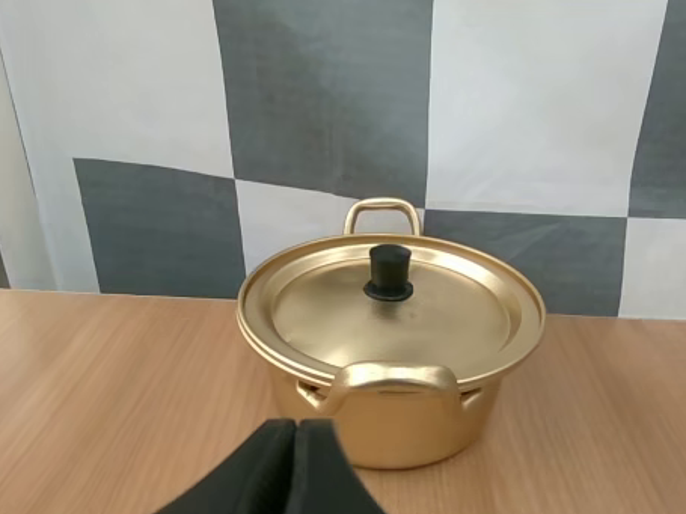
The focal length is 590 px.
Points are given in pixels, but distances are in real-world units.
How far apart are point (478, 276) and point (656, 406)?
13.7 centimetres

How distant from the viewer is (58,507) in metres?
0.282

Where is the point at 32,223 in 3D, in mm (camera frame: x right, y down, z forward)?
(-287, -30, 552)

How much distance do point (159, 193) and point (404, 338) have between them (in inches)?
12.00

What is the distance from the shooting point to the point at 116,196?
52.9 centimetres

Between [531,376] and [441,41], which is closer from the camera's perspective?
[531,376]

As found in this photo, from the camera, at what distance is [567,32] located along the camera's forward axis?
0.412m

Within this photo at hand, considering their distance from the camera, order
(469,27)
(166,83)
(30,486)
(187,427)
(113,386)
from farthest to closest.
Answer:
1. (166,83)
2. (469,27)
3. (113,386)
4. (187,427)
5. (30,486)

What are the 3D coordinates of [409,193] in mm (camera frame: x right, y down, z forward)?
(50, -47, 440)

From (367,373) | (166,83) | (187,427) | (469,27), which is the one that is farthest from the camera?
(166,83)

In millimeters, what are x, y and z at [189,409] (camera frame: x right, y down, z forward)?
(-92, 92, 350)

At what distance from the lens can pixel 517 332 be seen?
0.300 meters

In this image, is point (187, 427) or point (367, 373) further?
point (187, 427)

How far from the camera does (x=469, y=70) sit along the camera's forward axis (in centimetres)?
42.5

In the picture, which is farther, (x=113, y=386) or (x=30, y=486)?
(x=113, y=386)

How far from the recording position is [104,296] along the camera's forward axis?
47.3cm

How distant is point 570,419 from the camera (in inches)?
13.44

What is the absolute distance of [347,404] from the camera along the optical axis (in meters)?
0.272

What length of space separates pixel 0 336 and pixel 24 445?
0.128m

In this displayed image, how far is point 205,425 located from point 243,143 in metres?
0.227

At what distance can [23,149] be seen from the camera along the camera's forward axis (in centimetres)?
52.8

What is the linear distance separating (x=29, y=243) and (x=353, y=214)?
0.331 meters

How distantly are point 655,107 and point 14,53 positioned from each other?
0.498 m
